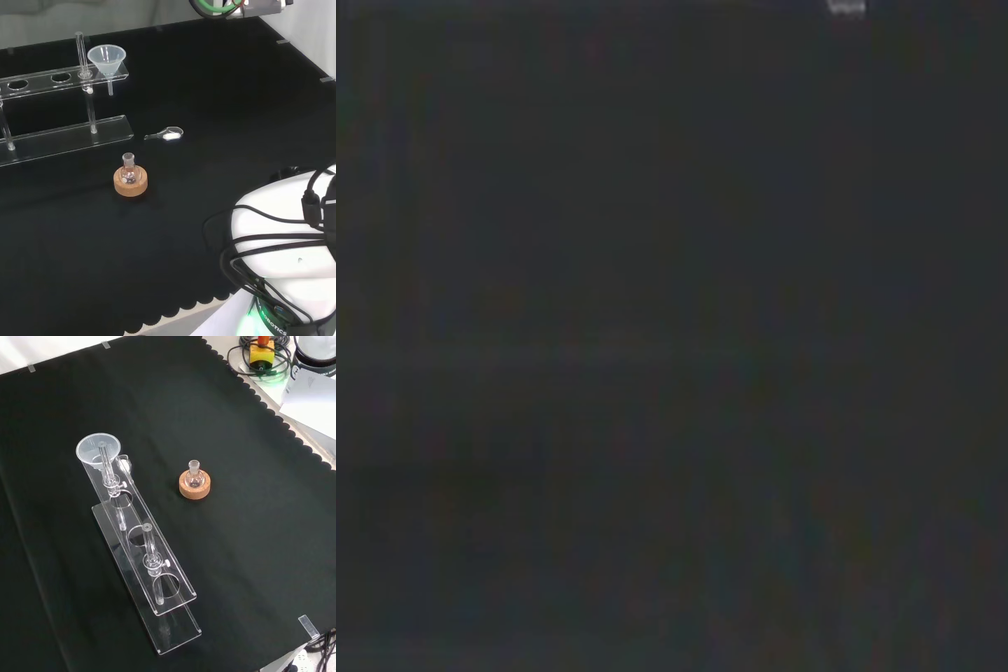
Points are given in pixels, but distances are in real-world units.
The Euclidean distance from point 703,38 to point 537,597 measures 16.2in.
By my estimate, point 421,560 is 28.0in from the camera.
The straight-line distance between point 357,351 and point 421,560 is 5.0in.
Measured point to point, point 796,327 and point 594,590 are 7.1in apart.
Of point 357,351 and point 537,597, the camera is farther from point 357,351.
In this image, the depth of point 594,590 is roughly 27.8in.
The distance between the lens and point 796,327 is 33.1in.
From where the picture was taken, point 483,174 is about 36.1in away.
